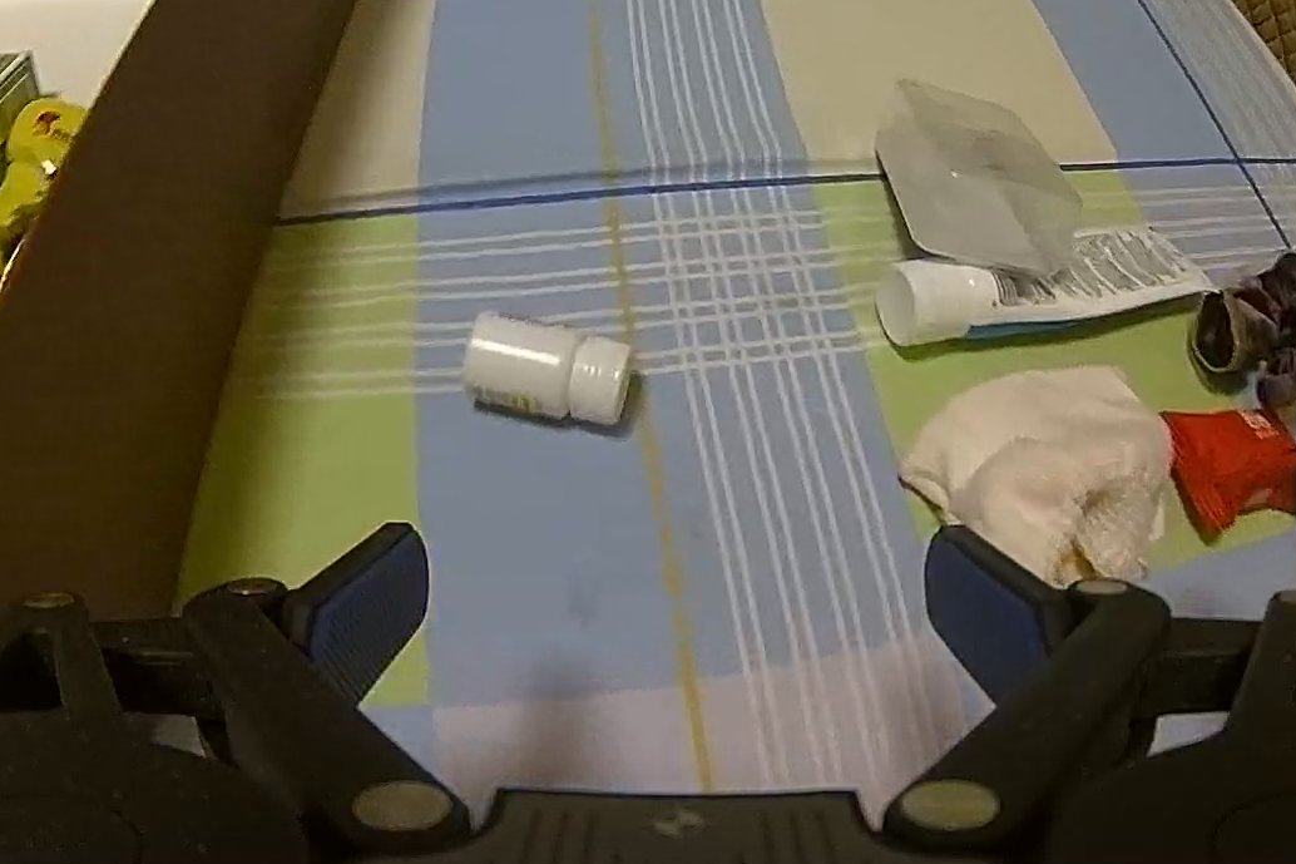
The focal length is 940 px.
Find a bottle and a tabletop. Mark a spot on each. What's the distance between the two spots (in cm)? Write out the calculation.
Bottle: at (550, 364), depth ≈ 26.1 cm
Tabletop: at (550, 18), depth ≈ 37.8 cm
Gap in the image plane ≈ 14.0 cm
Depth gap = 37.8 − 26.1 = 11.7 cm
Total distance = √(gap in the image plane² + depth gap²) = √(14.0² + 11.7²) = 18.2 cm
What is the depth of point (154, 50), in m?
0.20
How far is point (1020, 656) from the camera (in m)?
0.10
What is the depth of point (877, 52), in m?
0.38
